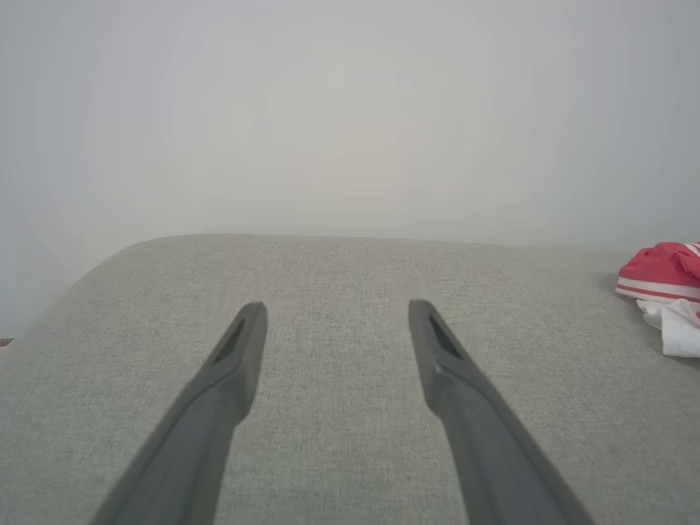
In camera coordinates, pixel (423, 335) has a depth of 90 millimeters.
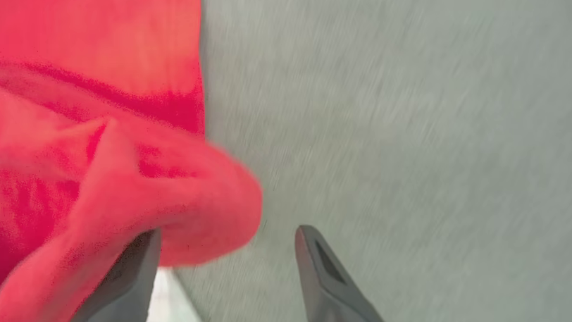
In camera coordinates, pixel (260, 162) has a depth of 179 millimeters.
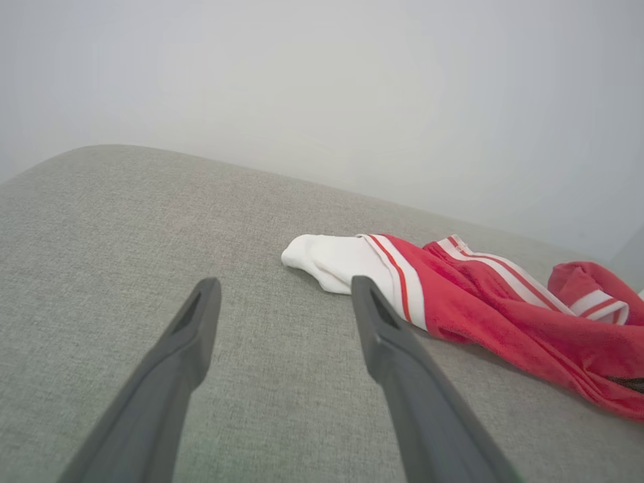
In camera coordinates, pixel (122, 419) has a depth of 60 millimeters.
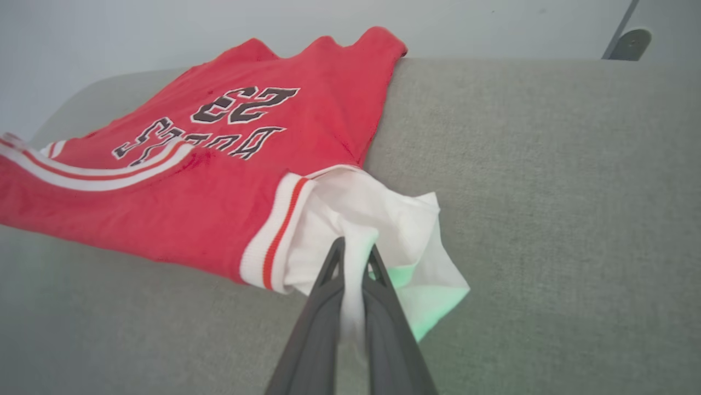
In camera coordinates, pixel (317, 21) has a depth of 463 millimeters.
